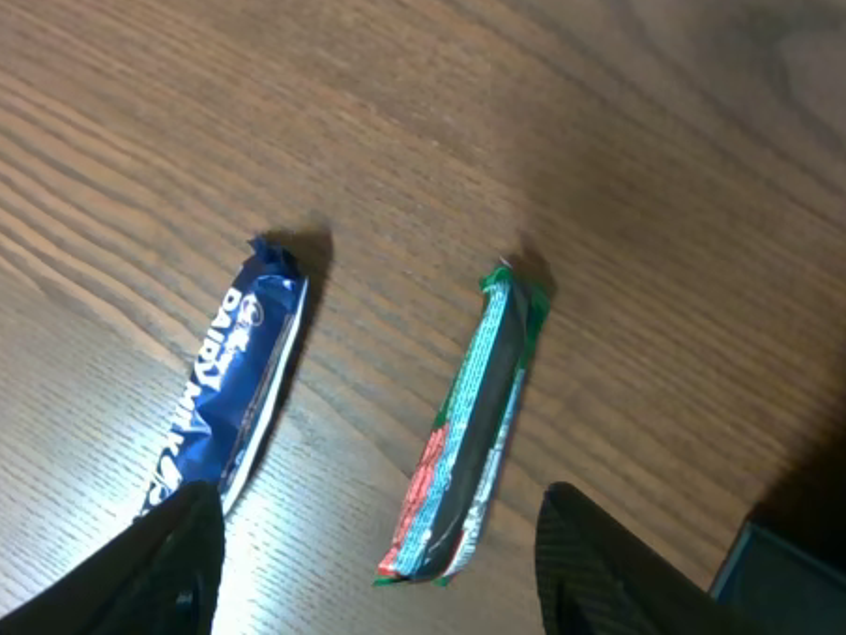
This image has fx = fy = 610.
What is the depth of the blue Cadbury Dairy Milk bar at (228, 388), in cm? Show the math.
Real span: about 3.7 cm
Edges: (191, 373), (275, 407)
Apparent span = sqrt((275 - 191)^2 + (407 - 373)^2) = 91 px
Distance = focal length * real span / apparent span = 610 * 3.7 / 91 = 24.8 cm
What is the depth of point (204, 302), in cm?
27.2
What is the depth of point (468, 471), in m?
0.23
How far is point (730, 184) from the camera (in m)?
0.26
